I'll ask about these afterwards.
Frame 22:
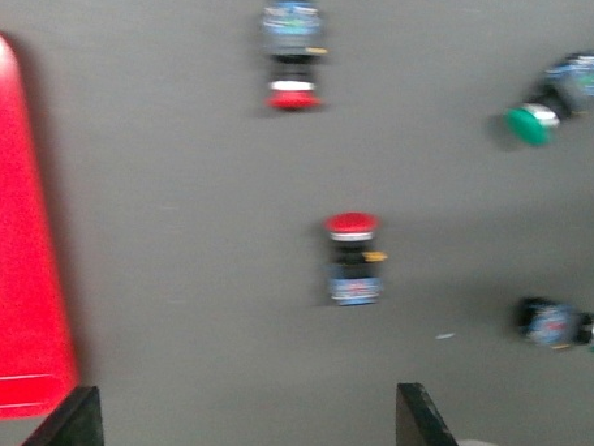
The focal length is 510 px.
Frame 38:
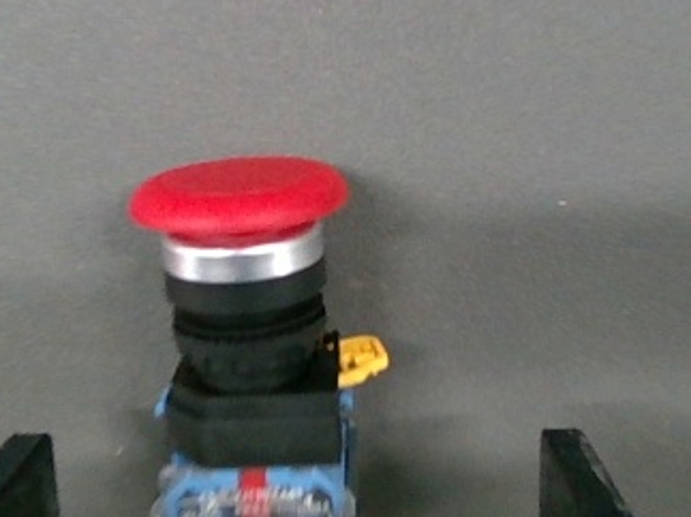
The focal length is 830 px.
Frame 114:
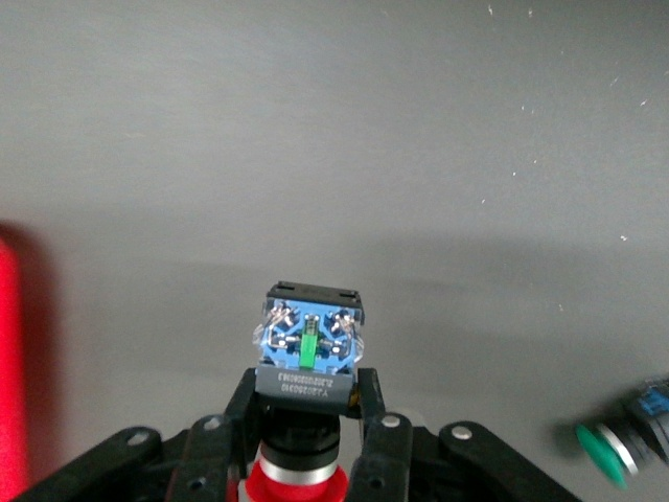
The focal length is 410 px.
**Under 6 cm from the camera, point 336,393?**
No.

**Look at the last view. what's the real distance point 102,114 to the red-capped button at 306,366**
22.6 cm.

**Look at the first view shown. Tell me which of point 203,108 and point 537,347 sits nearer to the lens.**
Point 203,108.

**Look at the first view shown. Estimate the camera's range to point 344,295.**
42.8 cm.

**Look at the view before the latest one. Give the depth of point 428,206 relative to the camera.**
16.8 cm.

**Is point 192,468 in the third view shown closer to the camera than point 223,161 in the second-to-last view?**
Yes.

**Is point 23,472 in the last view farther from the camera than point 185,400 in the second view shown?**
Yes.

